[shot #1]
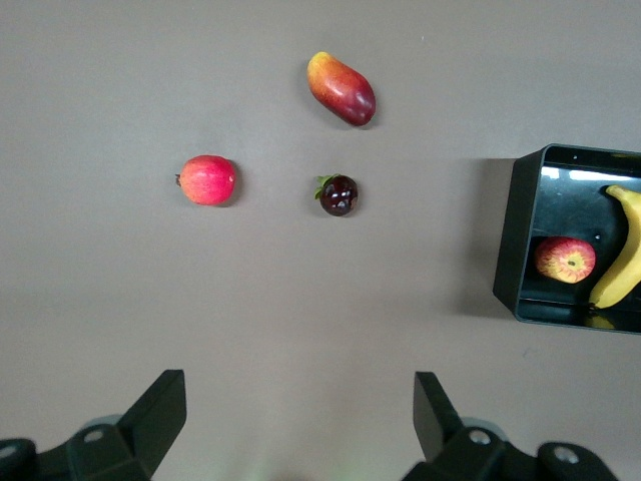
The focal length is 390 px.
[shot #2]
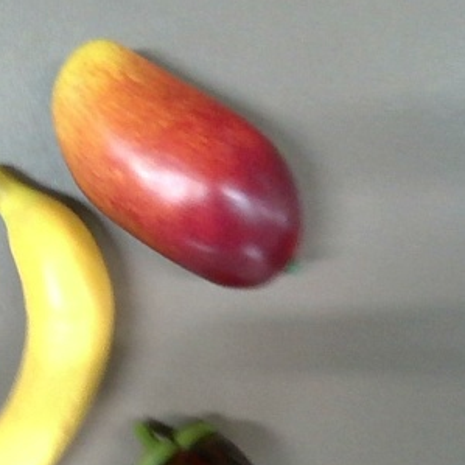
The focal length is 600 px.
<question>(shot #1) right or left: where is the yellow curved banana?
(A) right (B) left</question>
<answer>A</answer>
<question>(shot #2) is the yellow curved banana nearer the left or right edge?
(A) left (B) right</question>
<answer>A</answer>
